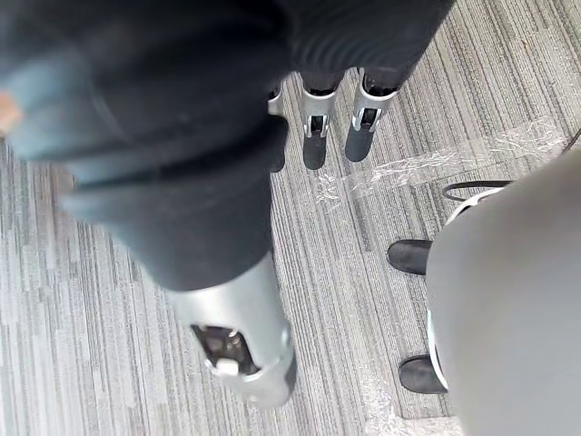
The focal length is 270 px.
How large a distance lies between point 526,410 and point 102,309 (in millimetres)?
928

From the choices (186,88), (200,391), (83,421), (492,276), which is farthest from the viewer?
(83,421)

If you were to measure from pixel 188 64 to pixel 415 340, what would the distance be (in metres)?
0.599

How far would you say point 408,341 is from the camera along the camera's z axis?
1.719 feet

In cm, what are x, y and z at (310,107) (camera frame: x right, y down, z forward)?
(1.5, -6.3, 14.3)

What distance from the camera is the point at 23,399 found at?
889mm

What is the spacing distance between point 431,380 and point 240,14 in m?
0.611

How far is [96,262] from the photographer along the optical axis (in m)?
0.810

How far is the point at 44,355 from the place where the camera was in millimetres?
864

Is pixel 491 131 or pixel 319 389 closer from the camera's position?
pixel 491 131

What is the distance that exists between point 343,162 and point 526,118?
33.1 cm

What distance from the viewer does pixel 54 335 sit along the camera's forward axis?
0.853 metres

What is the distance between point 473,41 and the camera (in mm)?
525

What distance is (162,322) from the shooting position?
0.710 metres

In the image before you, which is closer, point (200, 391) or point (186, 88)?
point (186, 88)

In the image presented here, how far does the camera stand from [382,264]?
55.0 centimetres

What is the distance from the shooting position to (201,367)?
2.167 feet

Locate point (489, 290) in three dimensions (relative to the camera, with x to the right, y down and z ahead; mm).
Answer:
(100, 30, 131)

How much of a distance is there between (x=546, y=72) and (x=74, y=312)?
4.178 ft

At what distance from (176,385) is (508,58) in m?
0.999

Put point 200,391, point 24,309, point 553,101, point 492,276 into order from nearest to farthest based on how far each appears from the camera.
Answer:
point 492,276
point 553,101
point 200,391
point 24,309

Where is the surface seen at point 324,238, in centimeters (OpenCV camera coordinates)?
(9.2, 2.2, 59.1)

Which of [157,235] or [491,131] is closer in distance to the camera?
[157,235]
